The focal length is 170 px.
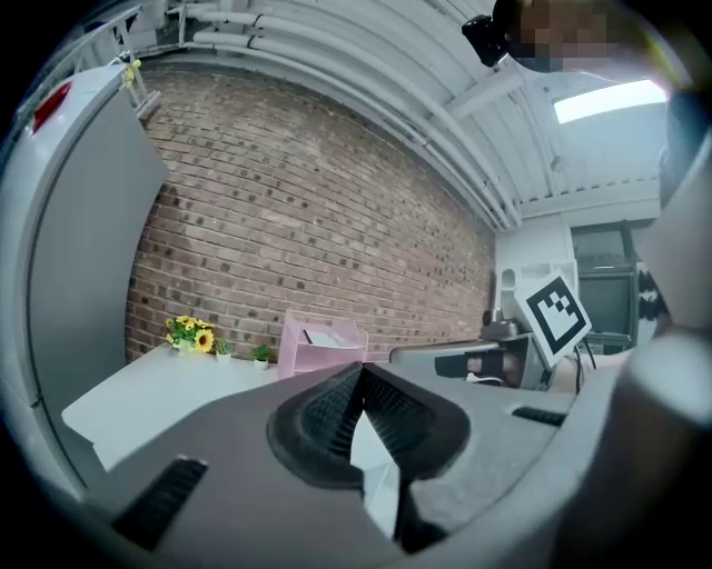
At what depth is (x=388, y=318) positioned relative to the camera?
1060 millimetres

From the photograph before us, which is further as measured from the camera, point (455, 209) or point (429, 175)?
point (455, 209)

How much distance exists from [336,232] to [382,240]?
1.013 ft

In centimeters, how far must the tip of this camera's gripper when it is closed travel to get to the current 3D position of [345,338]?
53.0

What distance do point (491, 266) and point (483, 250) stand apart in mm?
343

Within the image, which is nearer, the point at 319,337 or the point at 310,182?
the point at 319,337

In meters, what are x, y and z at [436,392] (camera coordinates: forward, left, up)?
(0.064, -0.036, -0.050)

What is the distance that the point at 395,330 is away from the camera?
1.087 metres

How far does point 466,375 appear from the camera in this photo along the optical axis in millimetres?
119

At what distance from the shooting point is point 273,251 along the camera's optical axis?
0.732m

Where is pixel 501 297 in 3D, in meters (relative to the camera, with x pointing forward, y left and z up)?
(1.732, -1.800, -0.189)

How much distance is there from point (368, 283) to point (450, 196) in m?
1.359

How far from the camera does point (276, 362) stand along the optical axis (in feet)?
2.366

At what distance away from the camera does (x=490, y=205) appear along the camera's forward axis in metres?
1.652

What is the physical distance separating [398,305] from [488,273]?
173.7 cm

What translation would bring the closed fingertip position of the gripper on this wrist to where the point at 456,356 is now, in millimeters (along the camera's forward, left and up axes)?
(14, -76, -10)

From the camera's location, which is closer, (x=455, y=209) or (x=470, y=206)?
(x=455, y=209)

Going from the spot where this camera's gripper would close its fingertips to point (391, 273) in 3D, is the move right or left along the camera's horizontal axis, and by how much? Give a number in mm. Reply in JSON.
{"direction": "right", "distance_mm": 207}

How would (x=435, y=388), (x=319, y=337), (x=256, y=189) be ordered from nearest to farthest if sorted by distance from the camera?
(x=435, y=388)
(x=319, y=337)
(x=256, y=189)

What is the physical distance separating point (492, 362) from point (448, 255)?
4.993ft

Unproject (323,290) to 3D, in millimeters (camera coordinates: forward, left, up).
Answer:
(852, 179, -43)

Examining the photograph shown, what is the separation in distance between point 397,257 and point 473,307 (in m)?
1.265

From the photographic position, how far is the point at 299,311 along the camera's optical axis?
31.17 inches

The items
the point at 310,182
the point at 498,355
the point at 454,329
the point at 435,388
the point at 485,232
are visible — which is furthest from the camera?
the point at 485,232

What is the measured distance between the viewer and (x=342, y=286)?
904 millimetres

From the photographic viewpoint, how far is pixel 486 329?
151mm

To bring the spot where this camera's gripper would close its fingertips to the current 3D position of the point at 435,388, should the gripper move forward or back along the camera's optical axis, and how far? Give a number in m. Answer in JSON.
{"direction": "back", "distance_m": 0.042}
